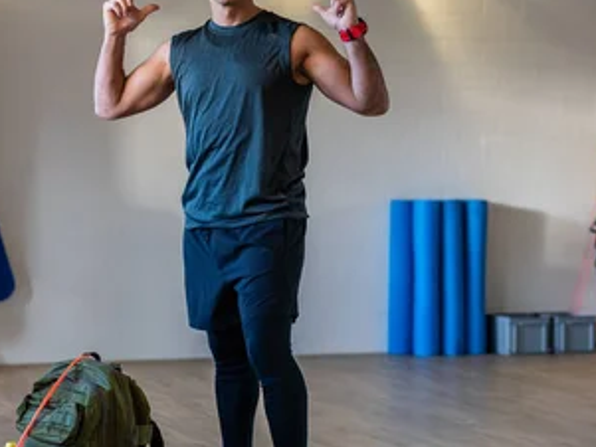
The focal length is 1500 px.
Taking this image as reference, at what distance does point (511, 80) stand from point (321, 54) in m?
5.77

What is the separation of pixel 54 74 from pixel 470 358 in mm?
2911

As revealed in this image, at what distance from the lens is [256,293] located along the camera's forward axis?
153 inches

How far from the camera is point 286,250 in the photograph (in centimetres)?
391

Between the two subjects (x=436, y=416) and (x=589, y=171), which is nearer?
(x=436, y=416)

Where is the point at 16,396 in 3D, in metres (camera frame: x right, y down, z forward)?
(-1.31, 0.81, 7.03)

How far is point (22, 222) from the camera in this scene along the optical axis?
8.45 meters

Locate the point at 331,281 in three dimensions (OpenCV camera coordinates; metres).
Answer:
(0.20, 0.35, 9.06)

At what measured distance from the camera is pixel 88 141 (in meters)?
8.57

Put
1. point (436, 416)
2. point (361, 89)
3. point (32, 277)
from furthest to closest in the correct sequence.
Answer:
point (32, 277)
point (436, 416)
point (361, 89)

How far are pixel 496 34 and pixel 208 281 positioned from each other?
5.77m

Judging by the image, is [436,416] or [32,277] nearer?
[436,416]

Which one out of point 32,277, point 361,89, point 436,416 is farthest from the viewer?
point 32,277

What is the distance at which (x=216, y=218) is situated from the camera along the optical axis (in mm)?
3948

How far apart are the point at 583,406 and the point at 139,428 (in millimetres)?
3245

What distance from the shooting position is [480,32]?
30.8ft

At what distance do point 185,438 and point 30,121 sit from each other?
3.15 metres

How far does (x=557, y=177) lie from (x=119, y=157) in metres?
2.87

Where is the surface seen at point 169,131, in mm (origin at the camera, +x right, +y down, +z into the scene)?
(-744, -533, 8723)

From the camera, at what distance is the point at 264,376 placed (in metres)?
3.89

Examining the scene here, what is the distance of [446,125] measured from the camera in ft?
30.6

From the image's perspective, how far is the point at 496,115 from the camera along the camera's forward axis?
9.45 meters

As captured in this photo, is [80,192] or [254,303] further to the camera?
[80,192]
